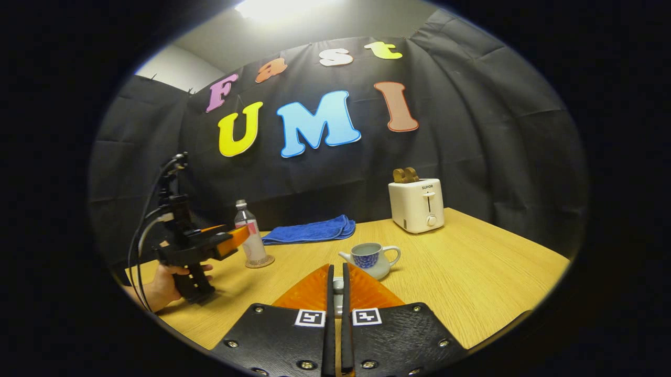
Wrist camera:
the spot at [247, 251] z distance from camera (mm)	367
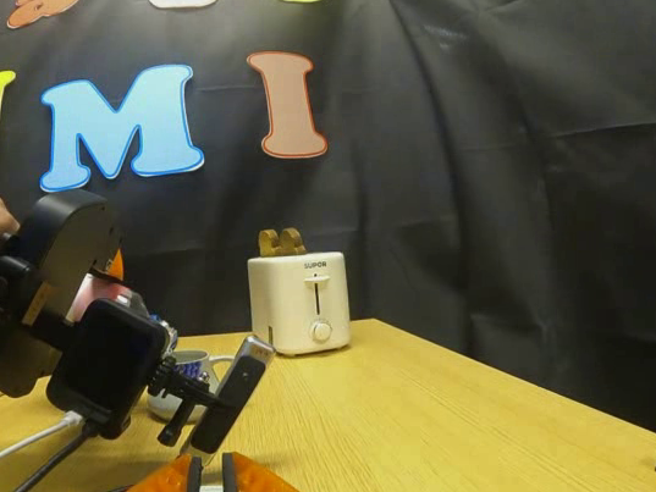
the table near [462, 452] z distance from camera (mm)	241
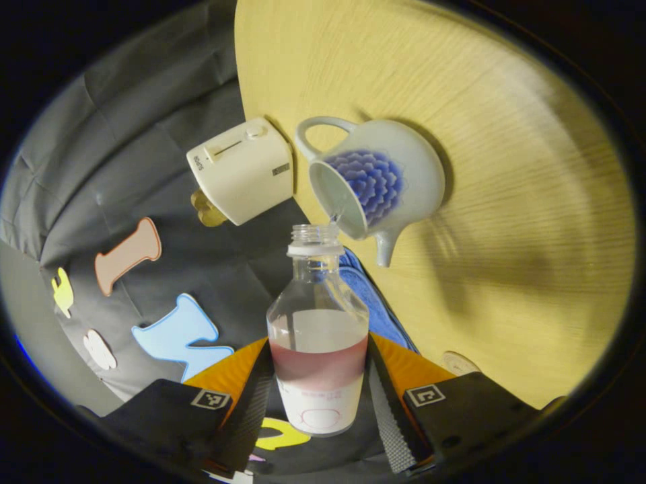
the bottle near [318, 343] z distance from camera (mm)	98
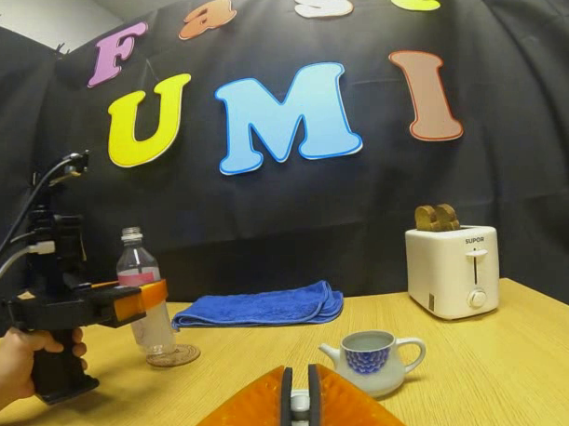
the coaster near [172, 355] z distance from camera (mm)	376
